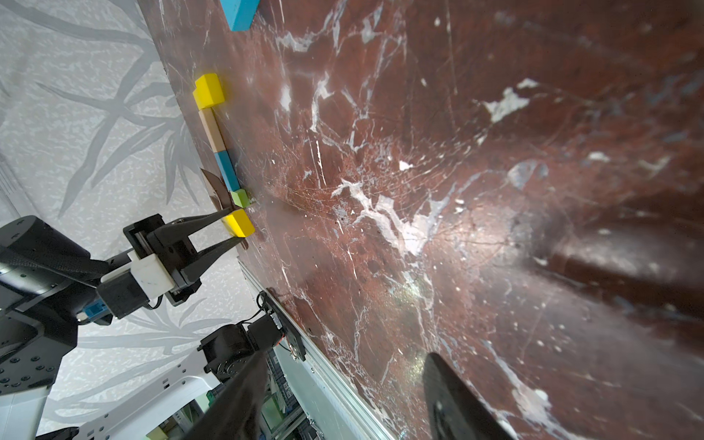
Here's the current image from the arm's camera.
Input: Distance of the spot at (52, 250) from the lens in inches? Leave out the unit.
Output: 9.8
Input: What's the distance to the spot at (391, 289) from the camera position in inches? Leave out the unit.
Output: 7.0
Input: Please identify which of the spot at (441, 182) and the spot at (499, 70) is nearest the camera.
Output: spot at (499, 70)
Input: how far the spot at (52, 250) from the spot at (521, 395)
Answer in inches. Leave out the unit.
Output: 16.0
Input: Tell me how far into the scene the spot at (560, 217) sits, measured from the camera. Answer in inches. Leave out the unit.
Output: 3.3
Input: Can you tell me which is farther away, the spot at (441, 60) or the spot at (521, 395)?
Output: spot at (521, 395)
